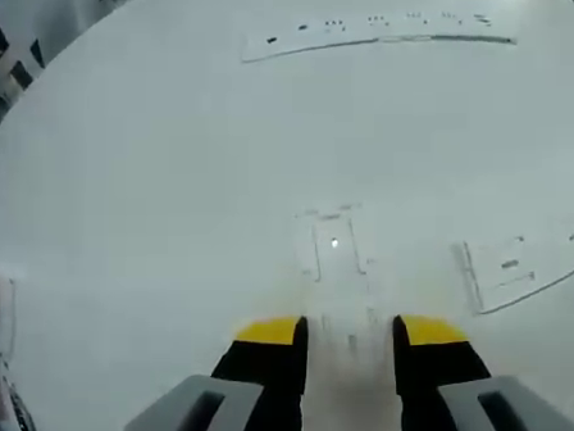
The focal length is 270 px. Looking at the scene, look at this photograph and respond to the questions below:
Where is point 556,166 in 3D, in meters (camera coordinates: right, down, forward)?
(0.165, -0.031, 0.103)

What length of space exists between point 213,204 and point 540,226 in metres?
0.183

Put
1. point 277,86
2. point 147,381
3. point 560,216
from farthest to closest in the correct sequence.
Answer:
point 277,86, point 147,381, point 560,216

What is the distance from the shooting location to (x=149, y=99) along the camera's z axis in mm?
211

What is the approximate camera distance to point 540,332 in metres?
0.080

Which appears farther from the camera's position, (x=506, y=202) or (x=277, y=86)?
(x=277, y=86)

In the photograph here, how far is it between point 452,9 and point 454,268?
25.9cm

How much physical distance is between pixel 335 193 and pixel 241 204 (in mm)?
51

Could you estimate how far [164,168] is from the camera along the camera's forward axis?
6.78 inches

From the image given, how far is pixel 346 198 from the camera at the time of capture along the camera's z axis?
132 millimetres

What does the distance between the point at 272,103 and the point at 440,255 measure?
0.449 feet

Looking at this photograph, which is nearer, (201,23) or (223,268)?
(223,268)

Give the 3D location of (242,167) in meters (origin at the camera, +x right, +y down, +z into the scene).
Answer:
(-0.026, -0.027, 0.155)

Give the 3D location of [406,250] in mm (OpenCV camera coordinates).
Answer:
(55, 17, 116)

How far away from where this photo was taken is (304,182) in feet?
0.463

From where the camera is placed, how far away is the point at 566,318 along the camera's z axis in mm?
76

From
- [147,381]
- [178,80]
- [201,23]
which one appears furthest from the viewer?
[201,23]

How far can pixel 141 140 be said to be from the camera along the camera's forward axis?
19.2 cm

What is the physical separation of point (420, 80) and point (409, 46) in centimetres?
4.2

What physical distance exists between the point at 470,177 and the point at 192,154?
6.64 inches

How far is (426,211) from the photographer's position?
0.391ft

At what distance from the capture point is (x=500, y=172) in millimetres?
114
